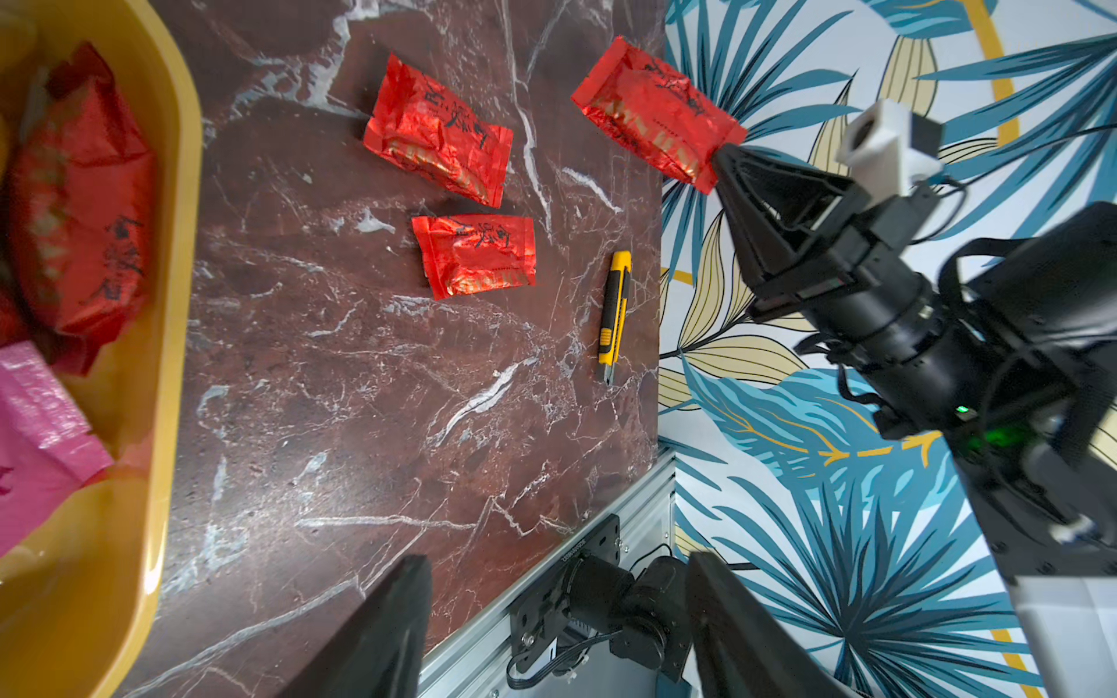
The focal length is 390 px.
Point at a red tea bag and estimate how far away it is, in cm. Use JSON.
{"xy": [634, 95], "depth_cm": 24.3}
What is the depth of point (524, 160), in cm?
35.6
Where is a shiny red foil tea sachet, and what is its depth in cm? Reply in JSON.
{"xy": [424, 132], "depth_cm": 24.7}
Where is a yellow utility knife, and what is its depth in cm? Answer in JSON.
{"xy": [618, 284], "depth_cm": 47.5}
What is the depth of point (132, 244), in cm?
13.1
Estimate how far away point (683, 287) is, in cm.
65.8
